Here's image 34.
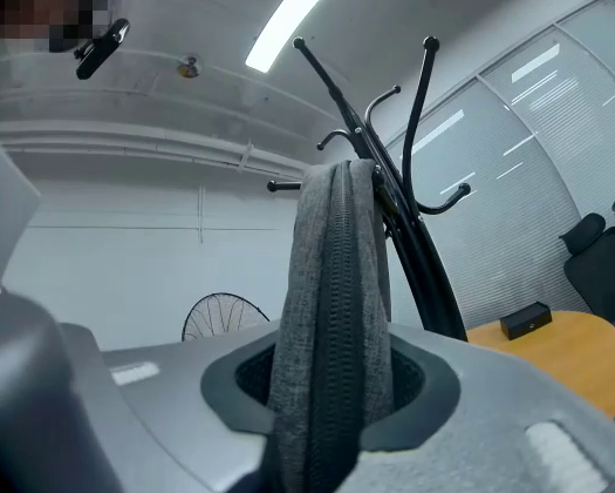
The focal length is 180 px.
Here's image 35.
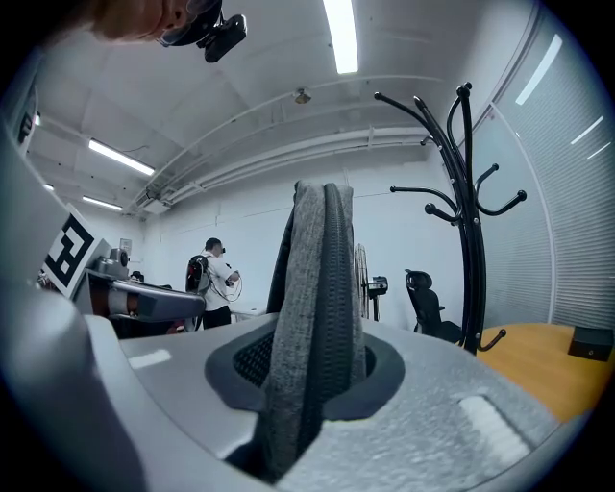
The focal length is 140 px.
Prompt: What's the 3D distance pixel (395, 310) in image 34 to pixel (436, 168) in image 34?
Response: About 127.5 centimeters.

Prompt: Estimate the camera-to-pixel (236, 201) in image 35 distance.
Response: About 229.2 centimeters.

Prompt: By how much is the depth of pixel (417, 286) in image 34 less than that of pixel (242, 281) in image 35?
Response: 185.0 centimeters.

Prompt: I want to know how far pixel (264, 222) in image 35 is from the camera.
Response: About 211.8 centimeters.

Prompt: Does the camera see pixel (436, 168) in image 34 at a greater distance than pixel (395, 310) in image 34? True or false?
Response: False.

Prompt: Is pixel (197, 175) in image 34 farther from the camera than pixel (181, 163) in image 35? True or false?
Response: False.

